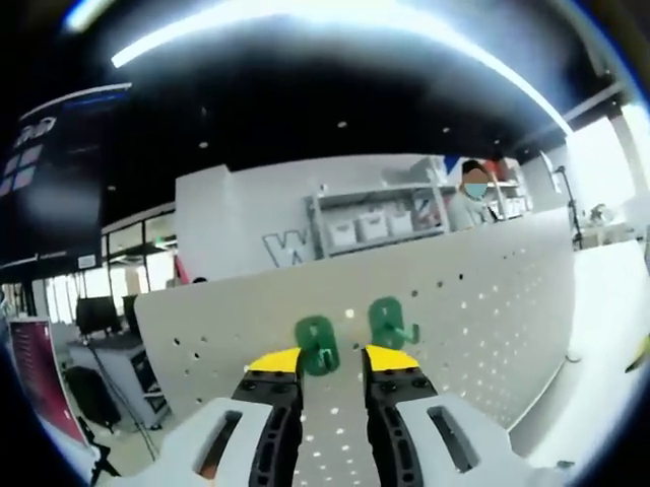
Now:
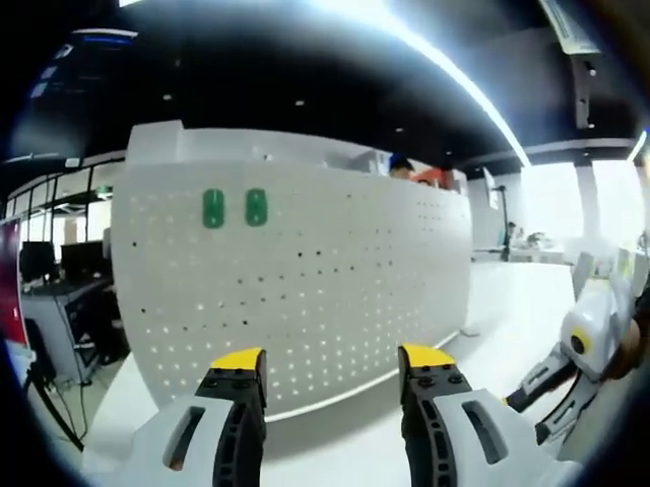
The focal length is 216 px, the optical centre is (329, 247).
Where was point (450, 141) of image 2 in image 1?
[496, 128]
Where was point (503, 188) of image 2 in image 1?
[562, 168]
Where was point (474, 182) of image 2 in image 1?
[528, 165]
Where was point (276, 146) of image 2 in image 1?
[330, 172]
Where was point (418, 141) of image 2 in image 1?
[467, 136]
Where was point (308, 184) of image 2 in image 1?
[450, 265]
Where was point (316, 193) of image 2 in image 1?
[461, 275]
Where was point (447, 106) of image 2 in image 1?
[483, 92]
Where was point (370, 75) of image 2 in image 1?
[402, 79]
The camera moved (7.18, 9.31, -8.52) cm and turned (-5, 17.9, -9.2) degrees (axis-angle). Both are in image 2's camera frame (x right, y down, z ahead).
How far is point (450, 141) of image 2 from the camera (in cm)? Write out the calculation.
Match in image 1: (496, 128)
Lens distortion: too large to triangulate
Depth by eye ~ 310.0 cm
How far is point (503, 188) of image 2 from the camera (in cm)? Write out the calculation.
Match in image 1: (562, 168)
Lens distortion: too large to triangulate
Depth by eye ~ 154.2 cm
